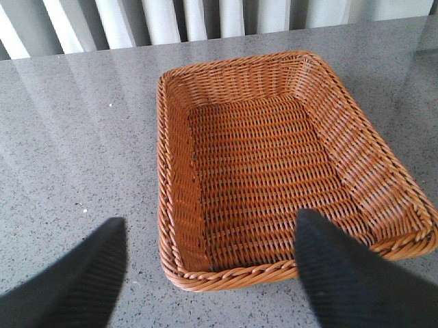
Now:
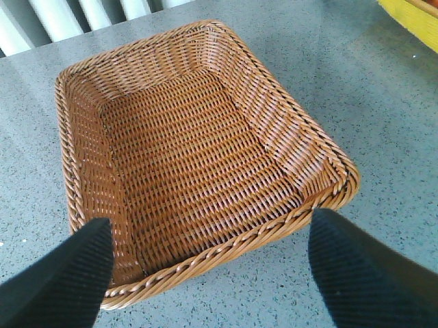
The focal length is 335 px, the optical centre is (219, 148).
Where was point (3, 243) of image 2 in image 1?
[87, 210]
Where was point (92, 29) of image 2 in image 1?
[189, 40]
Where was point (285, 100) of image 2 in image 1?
[375, 140]
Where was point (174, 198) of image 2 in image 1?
[246, 207]
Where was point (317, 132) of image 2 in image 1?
[405, 178]
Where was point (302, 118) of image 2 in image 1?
[391, 161]
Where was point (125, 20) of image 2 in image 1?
[220, 37]
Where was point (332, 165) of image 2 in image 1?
[417, 212]
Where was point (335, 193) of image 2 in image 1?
[417, 240]
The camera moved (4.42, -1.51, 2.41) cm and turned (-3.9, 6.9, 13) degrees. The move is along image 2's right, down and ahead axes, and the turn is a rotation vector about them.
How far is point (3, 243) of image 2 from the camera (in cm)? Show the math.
Same point in image 1: (87, 210)
Lens distortion: small
With the camera's turn undone = (87, 210) rotated by (3.9, -6.9, -13) degrees = (56, 223)
Parallax in x = 56 - 3 = 53 px
Pixels from centre = 56 - 219 = -163 px
Depth = (focal length * move right - pixels from centre * move ahead) / parallax = (335 * 4.42 - (-163) * 2.41) / 53 = (1480.7 - (-392.83)) / 53 = 1873.53 / 53 = 35.3 cm
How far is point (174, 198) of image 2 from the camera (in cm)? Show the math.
Same point in image 1: (246, 207)
Lens distortion: small
With the camera's turn undone = (246, 207) rotated by (3.9, -6.9, -13) degrees = (216, 181)
Parallax in x = 216 - 174 = 42 px
Pixels from centre = 216 - 219 = -3 px
Depth = (focal length * move right - pixels from centre * move ahead) / parallax = (335 * 4.42 - (-3) * 2.41) / 42 = (1480.7 - (-7.23)) / 42 = 1487.93 / 42 = 35.4 cm
